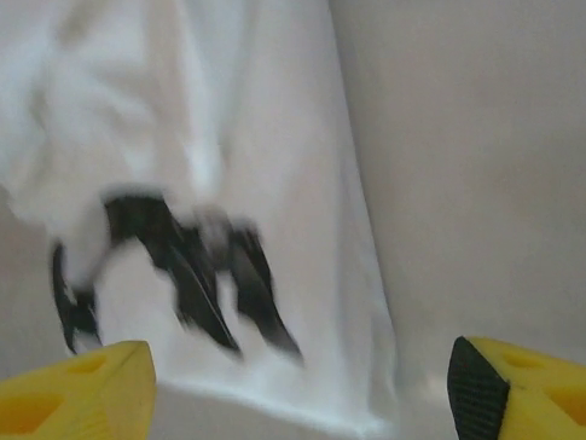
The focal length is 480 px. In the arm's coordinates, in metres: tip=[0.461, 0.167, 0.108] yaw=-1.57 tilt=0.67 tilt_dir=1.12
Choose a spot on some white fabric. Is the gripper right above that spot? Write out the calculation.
White fabric: at (177, 69)
Going straight down, the gripper lands at: (455, 243)
Offset right in the picture ≈ -0.140 m
Offset up in the picture ≈ 0.065 m
Picture right, in the arm's axes = (cos(yaw), sin(yaw)) = (cos(-1.57), sin(-1.57)) = (0.001, -1.000)
Picture up, in the arm's axes = (-sin(yaw), cos(yaw)) = (1.000, 0.001)
Move = offset right * picture right + offset up * picture up = -0.140 * (0.001, -1.000) + 0.065 * (1.000, 0.001) = (0.065, 0.140) m
New position = tip + move = (0.461, 0.167) + (0.065, 0.140) = (0.526, 0.307) m
Distance to move = sqrt(0.065^2 + 0.140^2) = 0.154 m
Lined up (within 0.02 m)? 0.154 >= 0.02, so no
